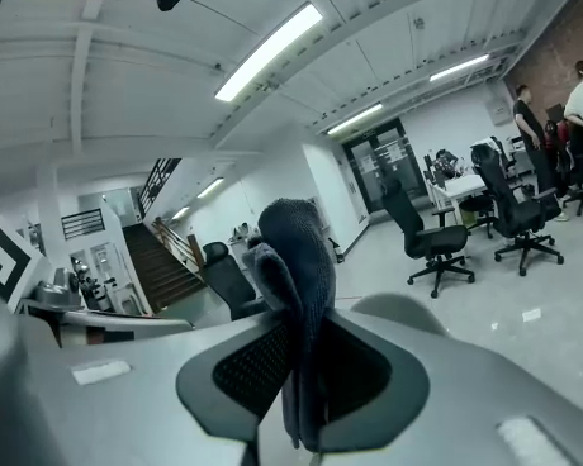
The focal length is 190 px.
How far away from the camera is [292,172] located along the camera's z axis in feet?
11.954

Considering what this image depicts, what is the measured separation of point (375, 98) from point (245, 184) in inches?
133.45

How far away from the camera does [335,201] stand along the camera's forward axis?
3858 millimetres

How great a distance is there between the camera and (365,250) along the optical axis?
344.2 centimetres

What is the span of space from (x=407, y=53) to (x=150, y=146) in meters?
4.055

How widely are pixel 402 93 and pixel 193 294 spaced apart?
643.7 cm

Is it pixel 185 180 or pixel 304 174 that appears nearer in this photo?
pixel 304 174

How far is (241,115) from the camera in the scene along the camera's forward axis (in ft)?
7.834

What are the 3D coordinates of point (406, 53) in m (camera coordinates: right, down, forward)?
(1.700, -2.703, 1.877)

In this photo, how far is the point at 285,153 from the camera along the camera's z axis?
360.7 centimetres

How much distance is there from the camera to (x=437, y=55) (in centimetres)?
190.2

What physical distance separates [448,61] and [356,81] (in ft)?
5.865

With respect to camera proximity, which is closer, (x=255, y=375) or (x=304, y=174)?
(x=255, y=375)

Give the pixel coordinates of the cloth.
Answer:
(293, 266)

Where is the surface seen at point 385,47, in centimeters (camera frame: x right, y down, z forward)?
(125.0, -252.5, 173.4)

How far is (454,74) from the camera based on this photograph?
232.6 cm

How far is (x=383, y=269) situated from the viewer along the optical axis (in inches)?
94.20

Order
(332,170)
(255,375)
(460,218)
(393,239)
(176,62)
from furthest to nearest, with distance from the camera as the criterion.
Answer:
1. (332,170)
2. (393,239)
3. (460,218)
4. (176,62)
5. (255,375)
